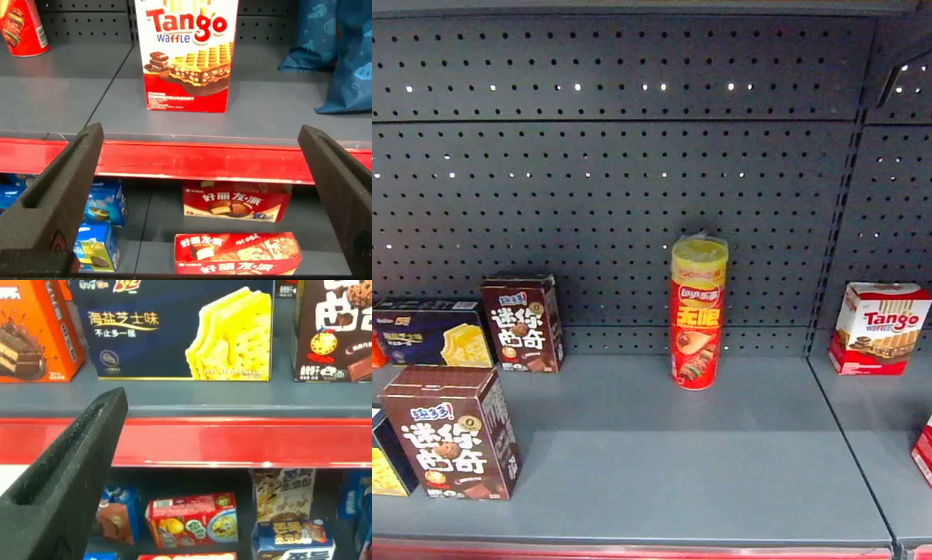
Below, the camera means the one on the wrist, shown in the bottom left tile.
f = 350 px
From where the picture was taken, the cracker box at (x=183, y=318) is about 28 cm away.
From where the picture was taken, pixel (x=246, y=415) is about 28 cm away.
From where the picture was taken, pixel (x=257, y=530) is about 46 cm away.
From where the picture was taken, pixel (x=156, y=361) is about 30 cm away.
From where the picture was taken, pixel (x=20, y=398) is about 32 cm away.
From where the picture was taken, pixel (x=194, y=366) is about 30 cm away.
